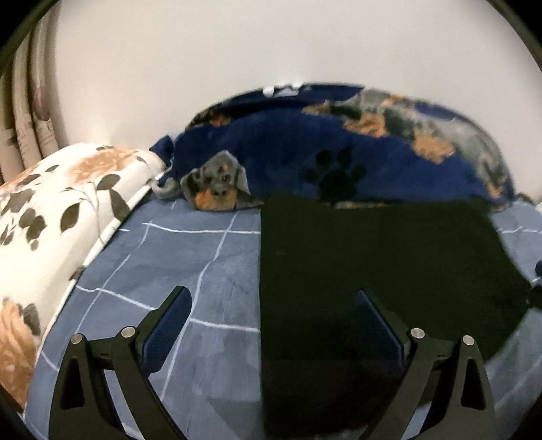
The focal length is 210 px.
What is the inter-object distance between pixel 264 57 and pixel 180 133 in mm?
244

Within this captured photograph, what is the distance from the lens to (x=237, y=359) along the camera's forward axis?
0.140 m

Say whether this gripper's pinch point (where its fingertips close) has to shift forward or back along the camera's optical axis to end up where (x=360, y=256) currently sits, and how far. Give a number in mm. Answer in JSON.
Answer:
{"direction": "forward", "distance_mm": 51}

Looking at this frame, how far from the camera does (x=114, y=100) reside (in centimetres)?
34.7

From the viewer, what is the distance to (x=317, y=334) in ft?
0.434

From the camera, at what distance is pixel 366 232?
202 millimetres

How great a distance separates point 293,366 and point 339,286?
0.242 feet

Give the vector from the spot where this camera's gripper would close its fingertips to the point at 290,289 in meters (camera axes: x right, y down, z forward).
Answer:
(0.015, 0.014, 0.032)

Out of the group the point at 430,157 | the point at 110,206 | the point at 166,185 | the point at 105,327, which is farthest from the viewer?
the point at 166,185

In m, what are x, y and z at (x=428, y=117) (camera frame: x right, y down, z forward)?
(0.274, -0.195, 0.250)

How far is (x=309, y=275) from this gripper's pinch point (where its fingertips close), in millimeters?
51

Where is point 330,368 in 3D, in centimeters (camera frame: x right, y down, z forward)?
(3.8, 9.2, 11.2)

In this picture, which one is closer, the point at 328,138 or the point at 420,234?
the point at 420,234

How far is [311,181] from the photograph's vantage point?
0.835 ft

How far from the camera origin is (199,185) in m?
0.287

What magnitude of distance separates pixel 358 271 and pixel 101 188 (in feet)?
1.283

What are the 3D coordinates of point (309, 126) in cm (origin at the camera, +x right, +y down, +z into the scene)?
(4.9, -13.7, 25.1)

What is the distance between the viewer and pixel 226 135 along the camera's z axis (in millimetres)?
299

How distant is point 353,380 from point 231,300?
127mm

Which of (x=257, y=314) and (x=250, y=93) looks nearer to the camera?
(x=257, y=314)

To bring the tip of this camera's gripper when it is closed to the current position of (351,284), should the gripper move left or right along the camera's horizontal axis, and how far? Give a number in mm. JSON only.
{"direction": "right", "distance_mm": 65}

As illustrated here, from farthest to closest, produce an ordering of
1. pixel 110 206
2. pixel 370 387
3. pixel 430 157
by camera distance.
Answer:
1. pixel 110 206
2. pixel 430 157
3. pixel 370 387

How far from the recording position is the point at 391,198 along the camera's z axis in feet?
0.789

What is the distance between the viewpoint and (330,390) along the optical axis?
3.95 inches

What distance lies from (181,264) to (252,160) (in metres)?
0.155

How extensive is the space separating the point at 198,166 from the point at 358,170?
23.6 cm

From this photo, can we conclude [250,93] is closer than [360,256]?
No
